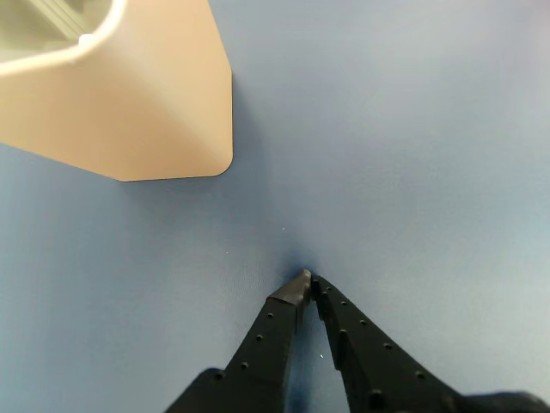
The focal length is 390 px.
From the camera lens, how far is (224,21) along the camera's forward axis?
184mm

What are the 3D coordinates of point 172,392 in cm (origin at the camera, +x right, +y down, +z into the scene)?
(-4.0, 8.4, 14.7)

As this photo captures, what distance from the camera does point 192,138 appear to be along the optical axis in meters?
0.117

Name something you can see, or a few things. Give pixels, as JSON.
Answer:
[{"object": "tan box", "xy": [146, 103]}]

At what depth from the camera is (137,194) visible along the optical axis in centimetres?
17.0

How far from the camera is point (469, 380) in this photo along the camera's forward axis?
4.90 inches

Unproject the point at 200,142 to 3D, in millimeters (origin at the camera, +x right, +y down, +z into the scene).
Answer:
(-21, -17, 123)

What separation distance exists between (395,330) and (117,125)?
0.121m

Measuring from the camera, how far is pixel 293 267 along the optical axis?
15.0cm

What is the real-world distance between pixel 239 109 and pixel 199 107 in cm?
5.9

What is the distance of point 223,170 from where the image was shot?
0.163 meters

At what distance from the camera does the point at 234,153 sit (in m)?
0.165

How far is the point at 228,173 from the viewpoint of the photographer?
163mm
